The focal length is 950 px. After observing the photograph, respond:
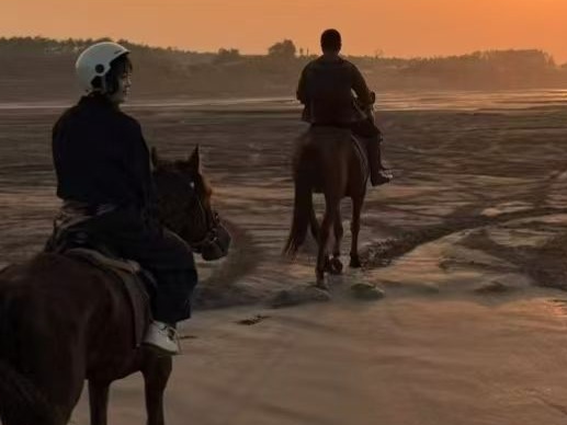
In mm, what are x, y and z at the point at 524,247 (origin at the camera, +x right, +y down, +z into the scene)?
(3393, 488, 13119)

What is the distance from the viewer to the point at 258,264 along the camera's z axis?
12485 mm

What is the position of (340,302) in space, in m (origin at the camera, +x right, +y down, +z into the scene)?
(0.63, 0.99, 10.44)

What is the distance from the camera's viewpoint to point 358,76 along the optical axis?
1180cm

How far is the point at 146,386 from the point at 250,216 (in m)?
11.1

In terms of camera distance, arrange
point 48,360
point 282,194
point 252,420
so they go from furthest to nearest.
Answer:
1. point 282,194
2. point 252,420
3. point 48,360

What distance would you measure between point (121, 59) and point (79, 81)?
0.26 metres

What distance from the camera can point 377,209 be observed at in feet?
56.4

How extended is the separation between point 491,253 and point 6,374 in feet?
30.3

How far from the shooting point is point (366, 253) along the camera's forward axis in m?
13.1

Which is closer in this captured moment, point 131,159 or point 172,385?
point 131,159

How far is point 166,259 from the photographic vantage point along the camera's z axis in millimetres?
5444

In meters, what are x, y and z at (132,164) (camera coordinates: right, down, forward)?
(-0.83, -0.26, 5.29)

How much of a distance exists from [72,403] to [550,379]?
13.9ft

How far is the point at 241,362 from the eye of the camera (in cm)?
831

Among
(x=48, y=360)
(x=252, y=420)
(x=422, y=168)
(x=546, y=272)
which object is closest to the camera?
(x=48, y=360)

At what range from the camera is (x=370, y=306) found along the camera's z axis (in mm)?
10244

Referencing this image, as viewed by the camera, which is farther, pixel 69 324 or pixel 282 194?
pixel 282 194

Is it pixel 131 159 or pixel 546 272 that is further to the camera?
pixel 546 272

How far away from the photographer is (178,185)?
594 centimetres

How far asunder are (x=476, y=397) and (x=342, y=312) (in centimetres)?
299

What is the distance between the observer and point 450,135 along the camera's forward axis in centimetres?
3482

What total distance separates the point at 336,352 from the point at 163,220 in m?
3.15
